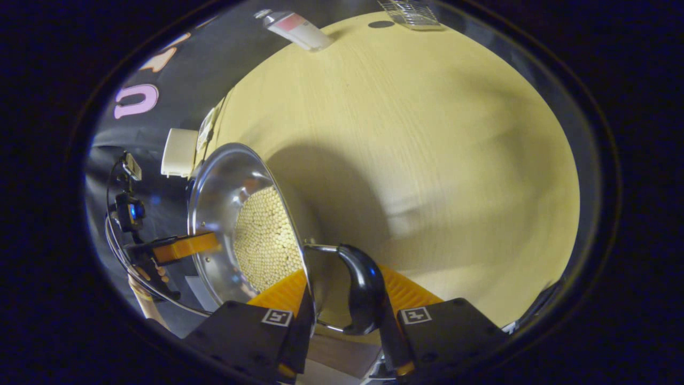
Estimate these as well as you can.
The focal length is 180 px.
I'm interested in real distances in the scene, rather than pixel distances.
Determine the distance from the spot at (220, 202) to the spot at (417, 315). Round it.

13 inches

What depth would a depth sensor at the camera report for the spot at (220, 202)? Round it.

10 inches

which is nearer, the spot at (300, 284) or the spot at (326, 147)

the spot at (300, 284)

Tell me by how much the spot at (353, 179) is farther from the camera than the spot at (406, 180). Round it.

1 inch

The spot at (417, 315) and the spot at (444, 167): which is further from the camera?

the spot at (444, 167)

